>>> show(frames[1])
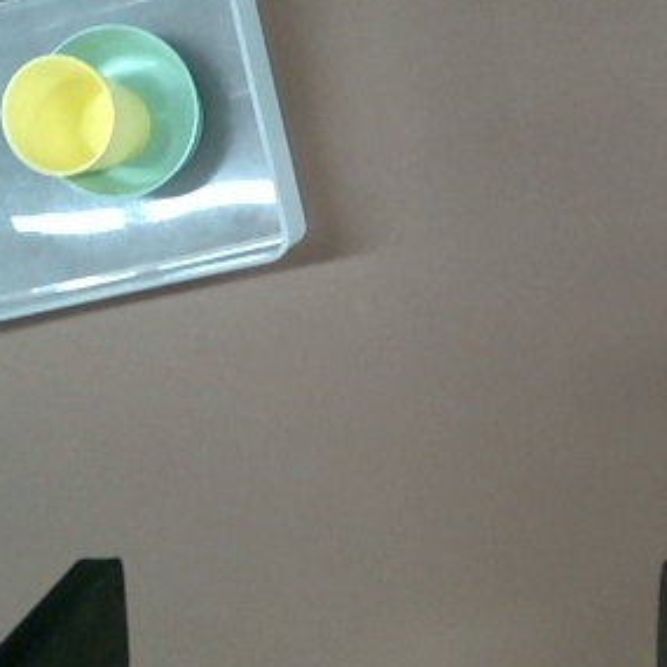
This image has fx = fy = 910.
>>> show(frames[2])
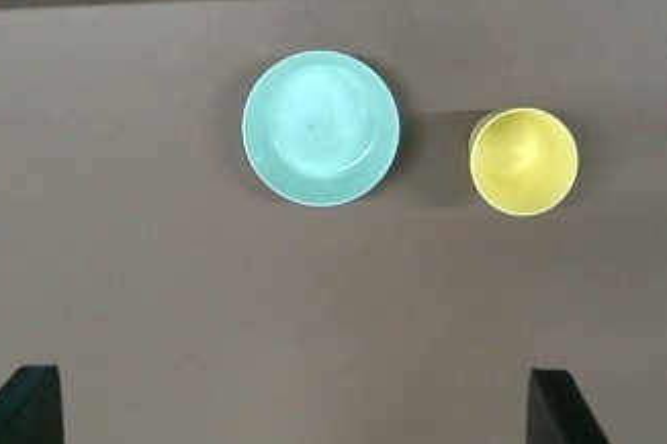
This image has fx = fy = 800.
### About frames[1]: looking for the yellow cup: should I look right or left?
left

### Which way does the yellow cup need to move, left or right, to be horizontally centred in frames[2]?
left

